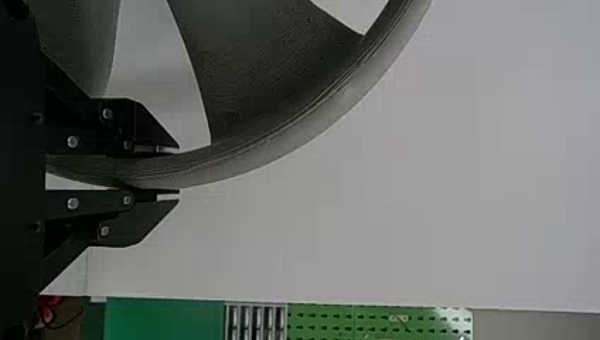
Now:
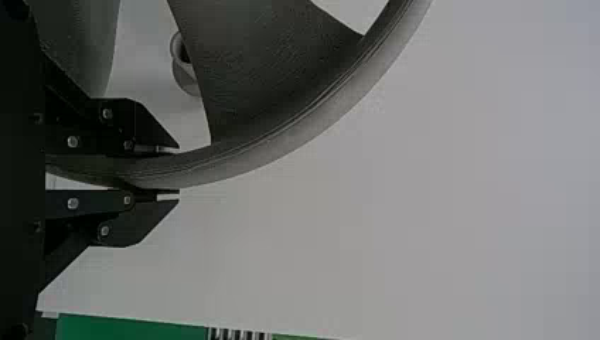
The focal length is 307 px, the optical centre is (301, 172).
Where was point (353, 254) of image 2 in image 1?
[384, 224]
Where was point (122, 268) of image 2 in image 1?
[165, 251]
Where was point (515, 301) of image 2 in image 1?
[537, 259]
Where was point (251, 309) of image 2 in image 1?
[291, 282]
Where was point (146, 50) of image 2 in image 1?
[174, 39]
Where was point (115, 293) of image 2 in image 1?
[160, 275]
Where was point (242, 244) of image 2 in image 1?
[279, 221]
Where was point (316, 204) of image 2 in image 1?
[347, 179]
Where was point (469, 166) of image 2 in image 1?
[489, 136]
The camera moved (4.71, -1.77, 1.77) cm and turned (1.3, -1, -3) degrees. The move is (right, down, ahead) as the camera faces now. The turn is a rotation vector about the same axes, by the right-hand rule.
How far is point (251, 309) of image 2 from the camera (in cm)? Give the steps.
Match in image 1: (291, 282)
Lens distortion: small
Without the rotation = (291, 282) rotated by (-1.3, 1, 3) degrees = (290, 289)
Shift in x = 290 − 251 = 39 px
Pixels from centre = 290 − 301 = -11 px
Depth = (focal length × move right − pixels from centre × move ahead) ÷ shift = (307 × 4.71 − (-11) × 1.77) ÷ 39 = (1445.97 − (-19.47)) ÷ 39 = 1465.44 ÷ 39 = 37.6 cm
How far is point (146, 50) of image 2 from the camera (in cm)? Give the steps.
Match in image 1: (174, 39)
Lens distortion: small
Without the rotation = (174, 39) rotated by (-1.3, 1, 3) degrees = (188, 42)
Shift in x = 188 − 146 = 42 px
Pixels from centre = 188 − 301 = -113 px
Depth = (focal length × move right − pixels from centre × move ahead) ÷ shift = (307 × 4.71 − (-113) × 1.77) ÷ 42 = (1445.97 − (-200.01)) ÷ 42 = 1645.98 ÷ 42 = 39.2 cm
